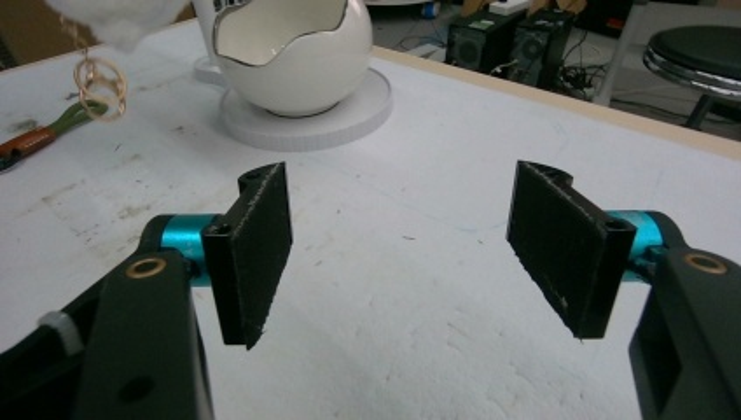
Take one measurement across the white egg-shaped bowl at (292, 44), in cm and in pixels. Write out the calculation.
Physical span ≈ 12.1 cm
Edges: (217, 58), (369, 58)
Span in the image = 369 - 217 = 152 px
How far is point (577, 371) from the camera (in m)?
0.176
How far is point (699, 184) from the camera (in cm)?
27.2
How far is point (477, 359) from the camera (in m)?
0.182
